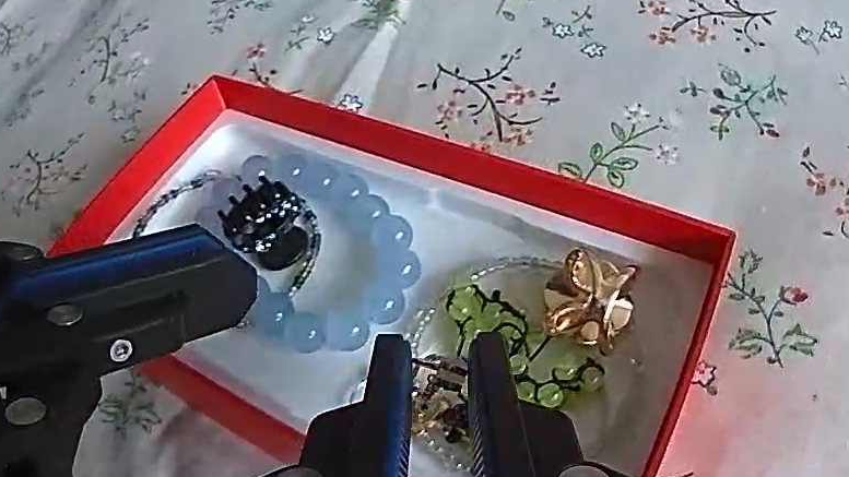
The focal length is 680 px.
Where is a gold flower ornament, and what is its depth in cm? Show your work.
Position in the image: (593, 295)
Endpoints: (547, 285), (631, 315)
Apparent size = sqrt((631 - 547)^2 + (315 - 285)^2) = 89 px
True size: about 2.3 cm
Depth = focal length * true size / apparent size = 680 * 2.3 / 89 = 17.6 cm
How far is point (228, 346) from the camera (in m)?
0.17
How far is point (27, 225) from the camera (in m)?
0.26
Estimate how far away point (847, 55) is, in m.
0.25
